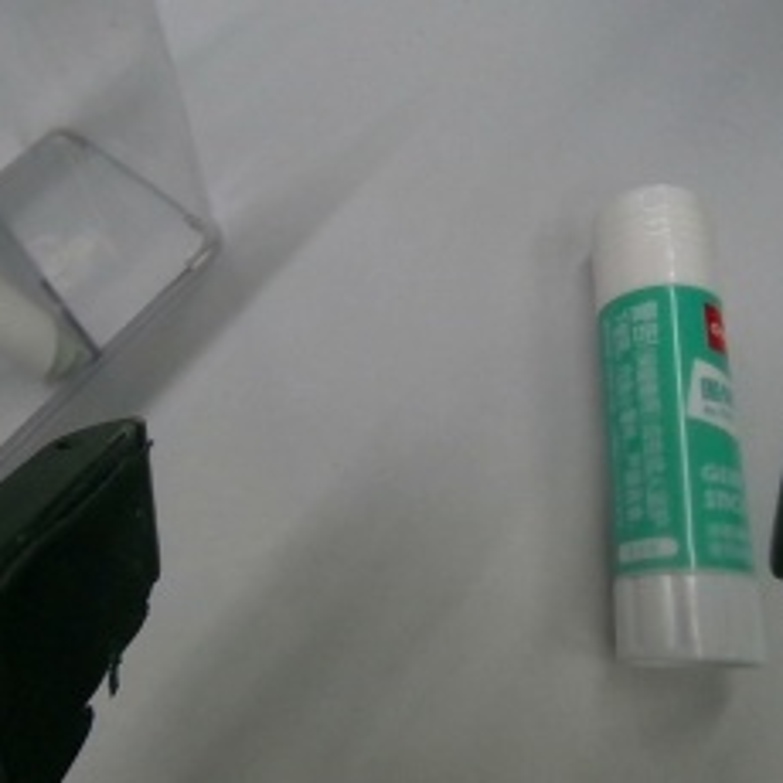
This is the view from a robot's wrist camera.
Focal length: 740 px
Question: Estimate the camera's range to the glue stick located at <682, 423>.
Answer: I'd estimate 13.8 cm.

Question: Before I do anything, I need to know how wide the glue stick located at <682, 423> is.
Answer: Probably around 2.4 cm.

